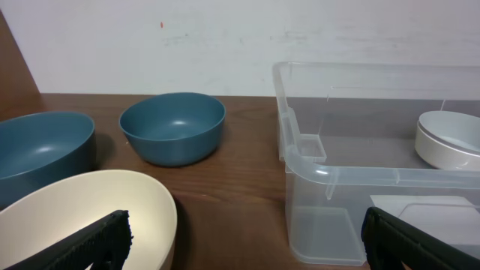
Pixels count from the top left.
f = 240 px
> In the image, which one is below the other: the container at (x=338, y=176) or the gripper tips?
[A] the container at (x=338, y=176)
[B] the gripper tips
B
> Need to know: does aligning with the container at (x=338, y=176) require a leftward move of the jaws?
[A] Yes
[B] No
B
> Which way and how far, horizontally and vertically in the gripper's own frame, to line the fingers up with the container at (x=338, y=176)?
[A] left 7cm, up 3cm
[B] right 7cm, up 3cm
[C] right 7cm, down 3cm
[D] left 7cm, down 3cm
C
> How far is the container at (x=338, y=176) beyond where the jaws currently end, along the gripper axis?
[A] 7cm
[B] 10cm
A
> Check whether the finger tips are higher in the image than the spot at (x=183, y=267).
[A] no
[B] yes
B
